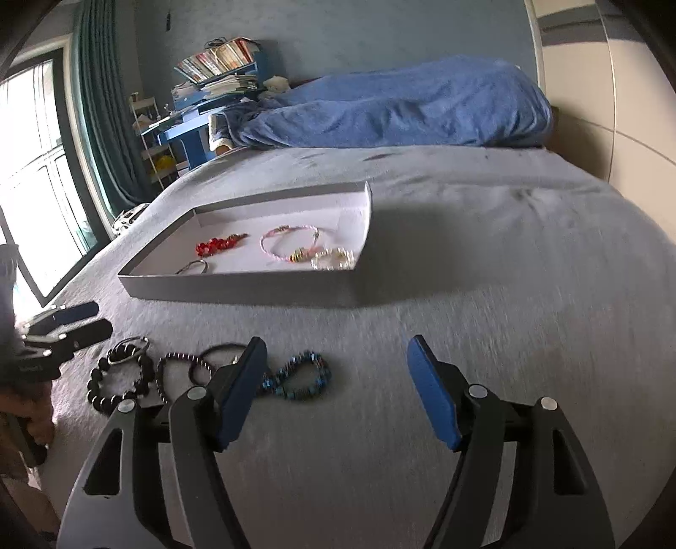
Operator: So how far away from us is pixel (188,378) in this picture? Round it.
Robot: Relative to the camera, pixel (188,378) sits at a depth of 16 cm.
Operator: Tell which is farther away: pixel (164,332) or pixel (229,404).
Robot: Between pixel (164,332) and pixel (229,404), the object deeper in the scene is pixel (164,332).
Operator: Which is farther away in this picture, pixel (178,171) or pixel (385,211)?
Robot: When pixel (178,171) and pixel (385,211) are compared by camera distance, the farther is pixel (178,171).
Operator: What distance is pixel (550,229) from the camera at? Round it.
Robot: Looking through the camera, pixel (550,229) is about 24 cm away.
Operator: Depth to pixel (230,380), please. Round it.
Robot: Pixel (230,380) has a depth from the camera of 8 cm.
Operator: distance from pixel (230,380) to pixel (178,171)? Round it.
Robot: The distance from pixel (230,380) to pixel (178,171) is 230 cm.
